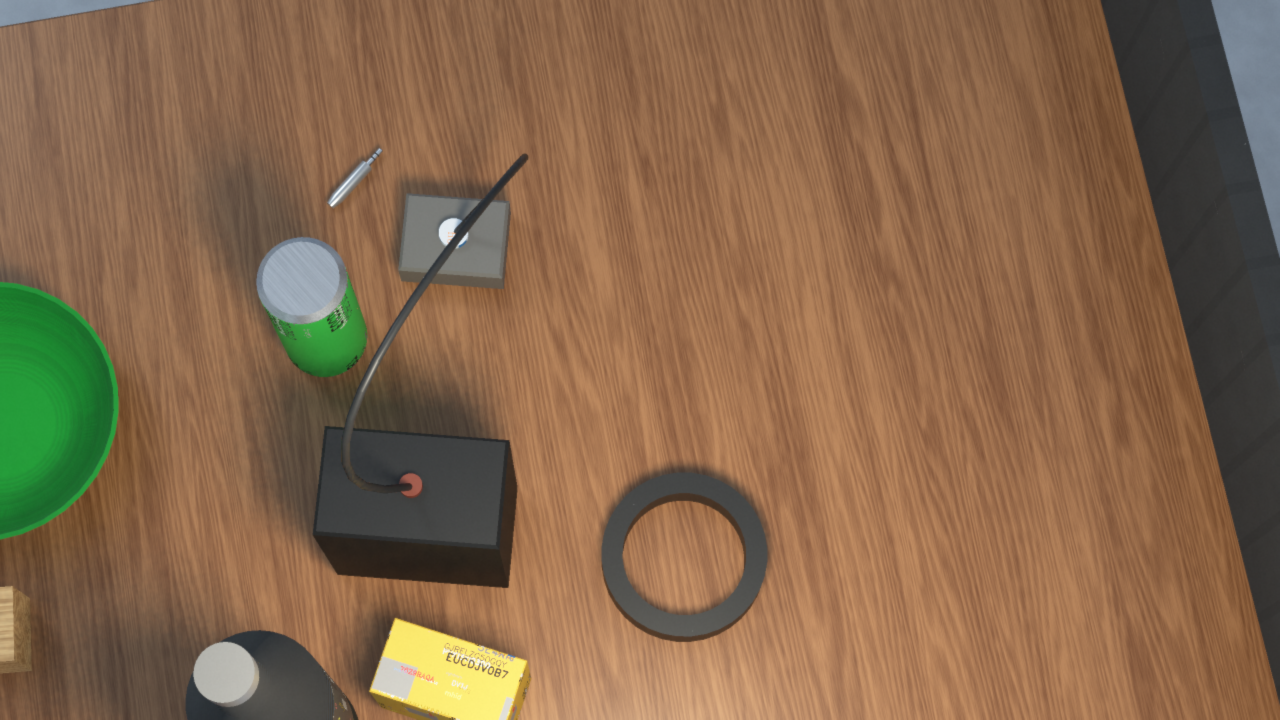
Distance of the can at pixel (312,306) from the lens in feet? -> 4.7 feet
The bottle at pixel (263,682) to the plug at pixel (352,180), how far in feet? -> 1.4 feet
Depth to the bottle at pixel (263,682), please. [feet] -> 4.1 feet
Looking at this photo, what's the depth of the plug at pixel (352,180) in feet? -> 5.2 feet
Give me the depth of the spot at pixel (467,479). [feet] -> 4.6 feet
